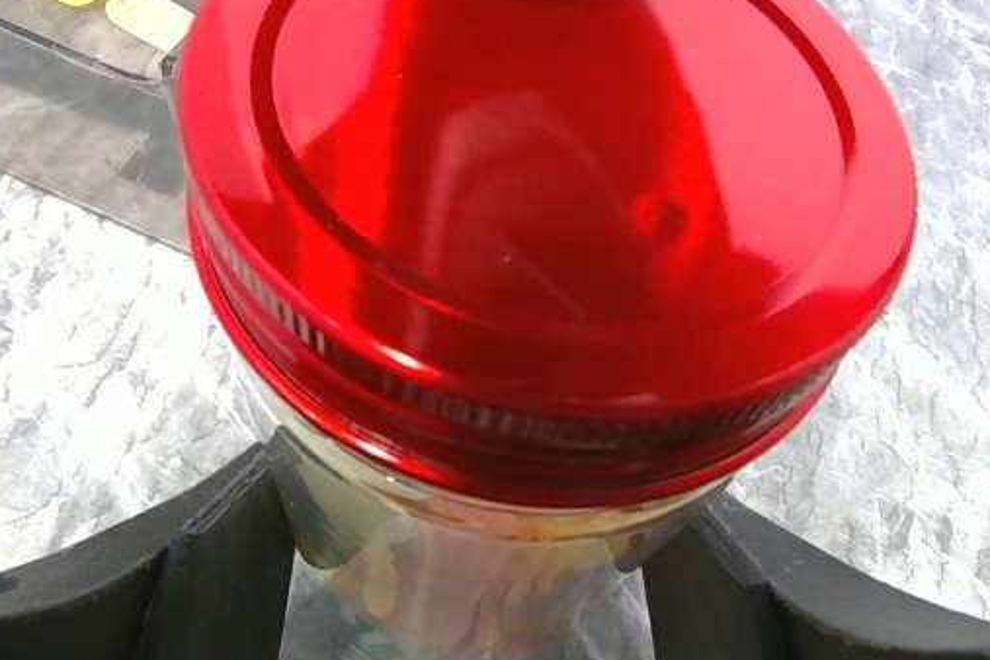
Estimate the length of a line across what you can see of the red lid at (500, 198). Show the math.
Actual span ≈ 5.7 cm
Endpoints: (191, 177), (912, 227)
Span in pixels = √((912 - 191)² + (227 - 177)²) = 723 px
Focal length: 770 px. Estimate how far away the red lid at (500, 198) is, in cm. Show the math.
Depth = focal length × actual span / span in pixels = 770 × 5.7 / 723 = 6.1 cm
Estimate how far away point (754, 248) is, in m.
0.061
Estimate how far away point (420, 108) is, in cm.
6.3
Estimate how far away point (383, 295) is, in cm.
5.5
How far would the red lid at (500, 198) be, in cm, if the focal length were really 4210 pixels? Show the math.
Depth = focal length × actual span / span in pixels = 4210 × 5.7 / 723 = 33.2 cm
